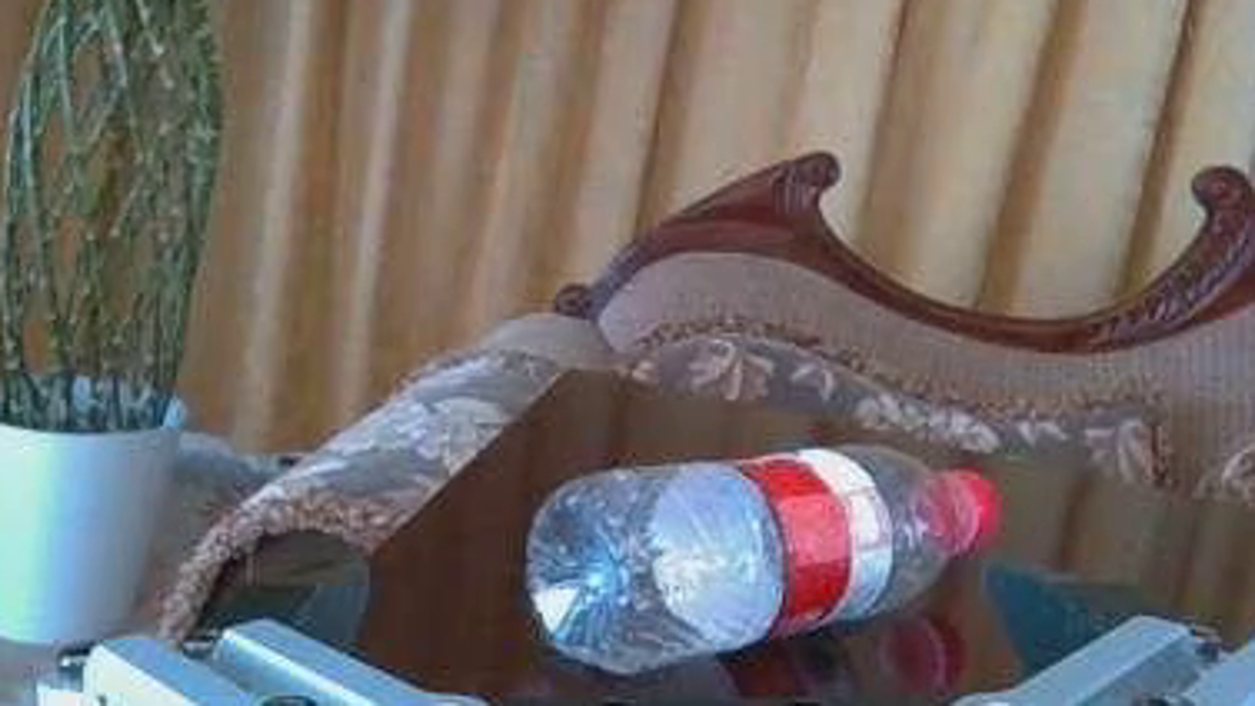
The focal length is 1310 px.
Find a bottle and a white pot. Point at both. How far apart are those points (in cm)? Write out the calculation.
Bottle: at (657, 564), depth ~ 39.7 cm
White pot: at (64, 507), depth ~ 190.0 cm
Gap across the image ~ 84.9 cm
Depth gap = 190.0 - 39.7 = 150.3 cm
Distance = sqrt(gap across the image**2 + depth gap**2) = sqrt(84.9**2 + 150.3**2) = 172.6 cm
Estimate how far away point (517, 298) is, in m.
2.536
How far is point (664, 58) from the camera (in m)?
2.410
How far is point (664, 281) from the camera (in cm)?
189.1
